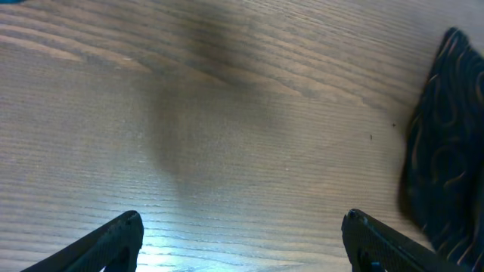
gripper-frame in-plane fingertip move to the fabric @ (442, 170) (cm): 25.6 to the right; 10.5 down
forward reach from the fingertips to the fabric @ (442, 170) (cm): 19.2
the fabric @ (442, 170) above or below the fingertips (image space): above
